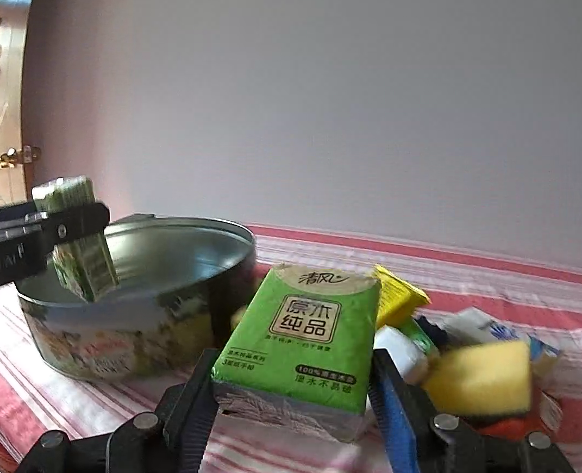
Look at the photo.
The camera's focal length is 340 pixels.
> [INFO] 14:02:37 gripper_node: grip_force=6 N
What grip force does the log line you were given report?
The log line reports a grip force of 6 N.
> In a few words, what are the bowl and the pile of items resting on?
A red-and-white striped cloth
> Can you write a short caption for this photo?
A gripper holds up a tissue pack beside a pile of colourful items, while another gripper holds a pack over a large bowl.
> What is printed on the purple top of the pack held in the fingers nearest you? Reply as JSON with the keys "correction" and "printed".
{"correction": "The top of the pack is green, not purple.", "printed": "Chinese characters"}
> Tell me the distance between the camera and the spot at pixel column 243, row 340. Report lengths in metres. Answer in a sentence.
The spot at pixel column 243, row 340 has a depth from the camera of 0.110 m.
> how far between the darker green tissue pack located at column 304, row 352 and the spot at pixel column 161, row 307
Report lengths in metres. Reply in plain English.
Straight-line distance, the darker green tissue pack located at column 304, row 352 to the spot at pixel column 161, row 307: 0.161 m.
